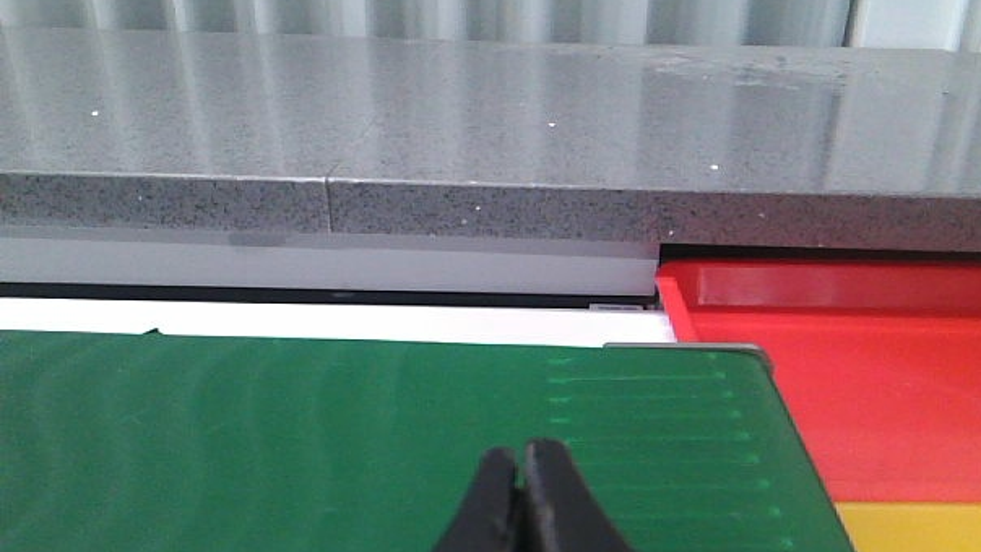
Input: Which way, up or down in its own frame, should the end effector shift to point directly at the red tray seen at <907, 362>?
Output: down
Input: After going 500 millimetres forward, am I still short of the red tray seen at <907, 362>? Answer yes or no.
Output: no
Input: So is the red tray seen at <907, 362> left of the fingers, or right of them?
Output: right
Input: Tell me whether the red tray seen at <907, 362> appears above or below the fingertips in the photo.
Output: above
